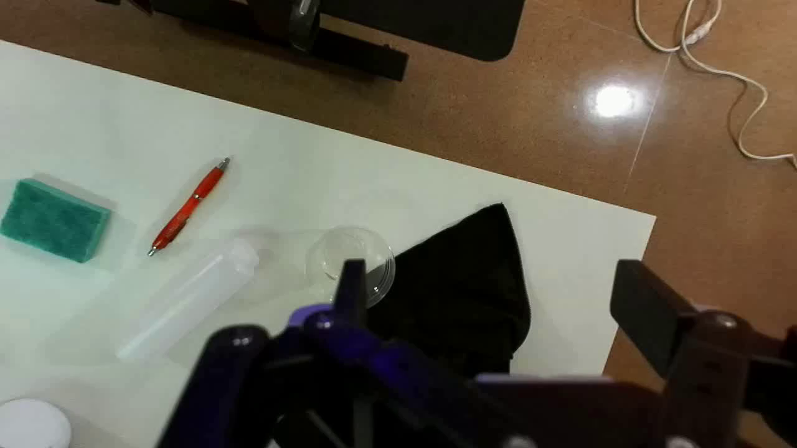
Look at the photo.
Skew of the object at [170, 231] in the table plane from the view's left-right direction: 50°
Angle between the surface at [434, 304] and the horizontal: 48°
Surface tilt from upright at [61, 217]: 88°
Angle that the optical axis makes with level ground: 73°
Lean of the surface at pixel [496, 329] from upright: 72°
